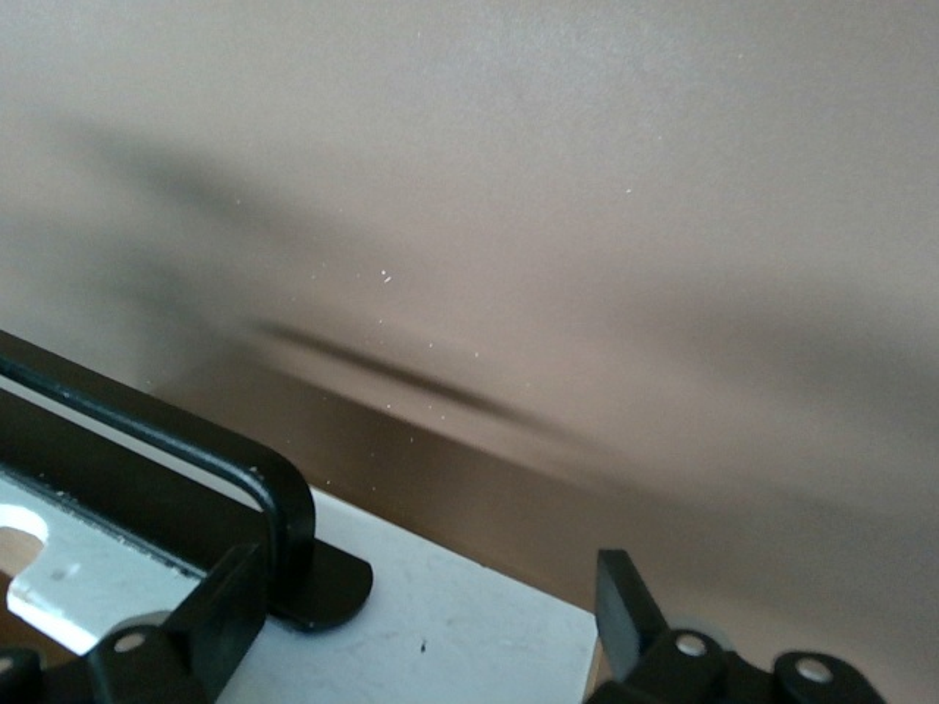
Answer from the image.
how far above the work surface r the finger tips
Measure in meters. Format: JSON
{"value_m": 0.123}
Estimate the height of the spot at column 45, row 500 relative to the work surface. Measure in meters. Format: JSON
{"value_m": 0.160}
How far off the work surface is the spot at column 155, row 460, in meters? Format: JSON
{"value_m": 0.138}
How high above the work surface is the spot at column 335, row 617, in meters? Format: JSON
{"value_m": 0.151}
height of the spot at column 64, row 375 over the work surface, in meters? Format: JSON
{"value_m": 0.150}
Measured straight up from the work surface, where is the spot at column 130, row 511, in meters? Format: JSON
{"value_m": 0.155}
